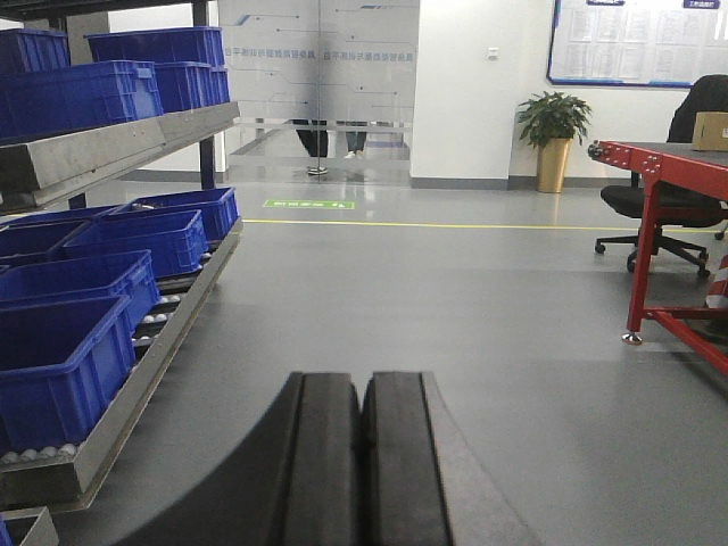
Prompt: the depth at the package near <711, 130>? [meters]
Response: Approximately 2.17 m.

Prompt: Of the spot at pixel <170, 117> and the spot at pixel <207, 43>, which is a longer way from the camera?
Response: That would be the spot at pixel <207, 43>.

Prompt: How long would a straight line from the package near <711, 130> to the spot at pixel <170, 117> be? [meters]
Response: 2.00 m

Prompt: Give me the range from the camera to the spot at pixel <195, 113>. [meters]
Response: 1.77 m from the camera.

